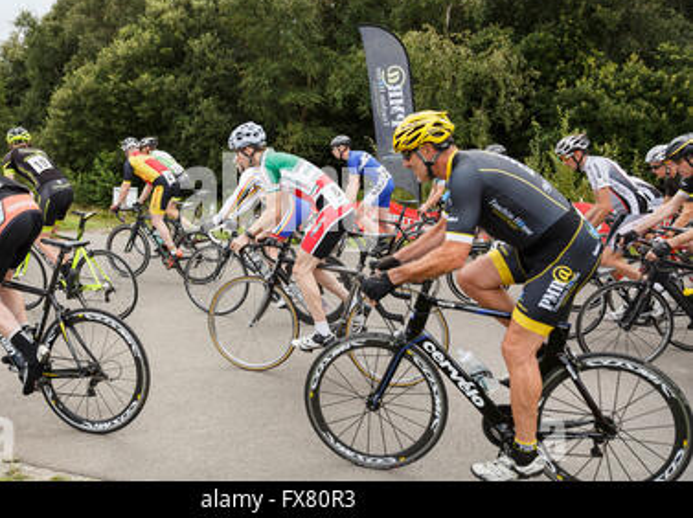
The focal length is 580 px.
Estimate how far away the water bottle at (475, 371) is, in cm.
330.1
